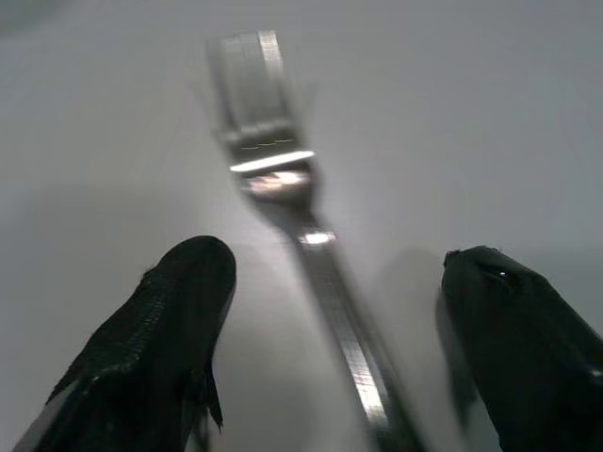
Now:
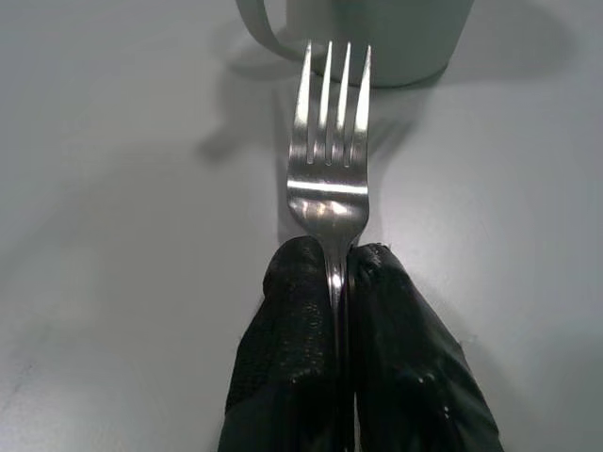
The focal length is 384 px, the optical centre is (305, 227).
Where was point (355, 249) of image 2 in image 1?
on the gripper
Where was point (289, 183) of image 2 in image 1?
moved
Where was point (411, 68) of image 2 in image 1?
out of view
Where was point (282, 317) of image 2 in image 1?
on the gripper
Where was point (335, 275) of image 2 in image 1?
moved
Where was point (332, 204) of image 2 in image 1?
moved
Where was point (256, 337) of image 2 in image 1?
on the gripper
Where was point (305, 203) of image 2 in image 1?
moved
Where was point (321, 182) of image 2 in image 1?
moved
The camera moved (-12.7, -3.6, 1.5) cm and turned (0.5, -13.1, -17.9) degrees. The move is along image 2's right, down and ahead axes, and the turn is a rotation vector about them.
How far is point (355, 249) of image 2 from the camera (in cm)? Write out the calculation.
Same point in image 1: it moves with the camera, so can't triangulate
Depth by eye ≈ 9.7 cm
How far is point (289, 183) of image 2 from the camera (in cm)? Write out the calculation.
Same point in image 1: it moved, so can't triangulate
Depth by eye ≈ 11.7 cm
